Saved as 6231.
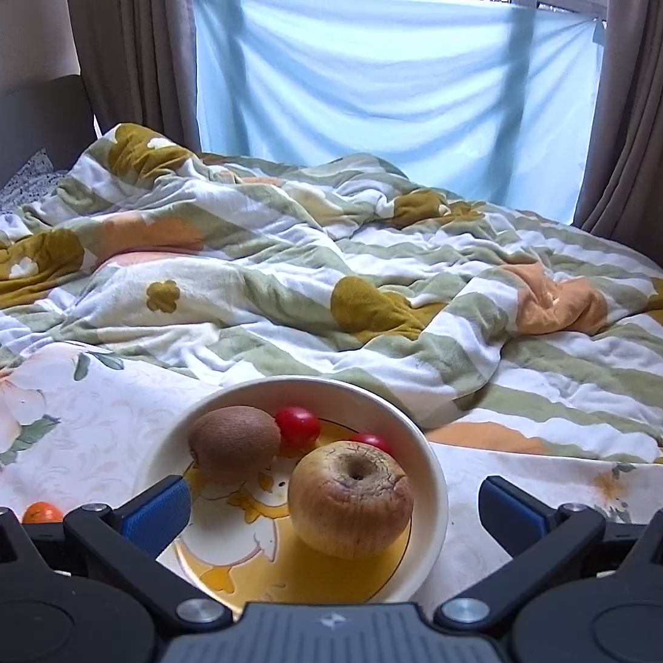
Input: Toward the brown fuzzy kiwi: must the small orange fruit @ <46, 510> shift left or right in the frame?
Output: right
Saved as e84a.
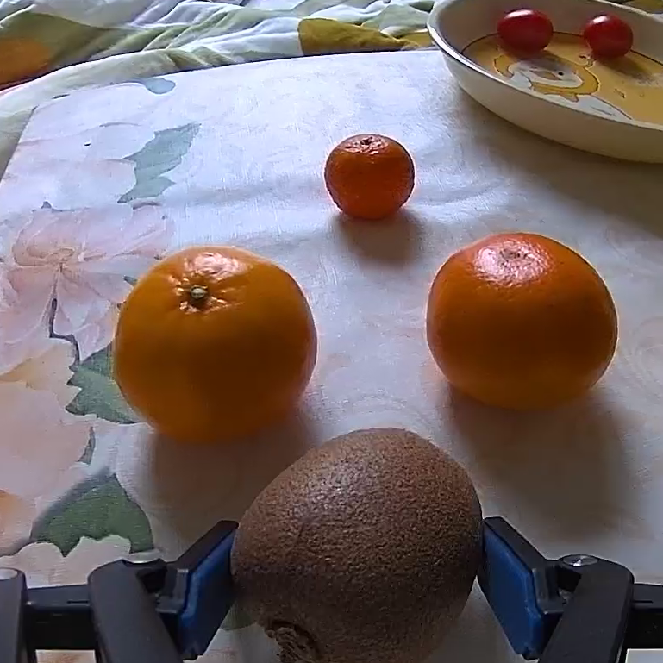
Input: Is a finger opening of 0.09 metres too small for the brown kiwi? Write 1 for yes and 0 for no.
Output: 0
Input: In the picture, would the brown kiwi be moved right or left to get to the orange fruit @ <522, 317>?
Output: right
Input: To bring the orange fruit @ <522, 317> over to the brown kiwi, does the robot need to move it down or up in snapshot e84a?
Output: down
